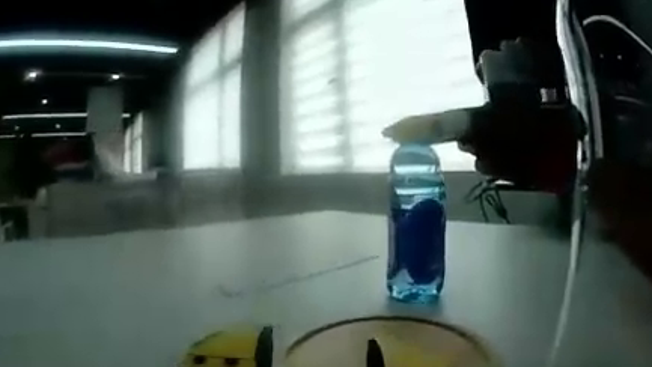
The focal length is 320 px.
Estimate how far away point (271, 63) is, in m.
2.416
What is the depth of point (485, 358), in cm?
19.7
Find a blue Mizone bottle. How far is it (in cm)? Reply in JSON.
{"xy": [416, 221], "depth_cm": 33.4}
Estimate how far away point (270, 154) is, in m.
2.430
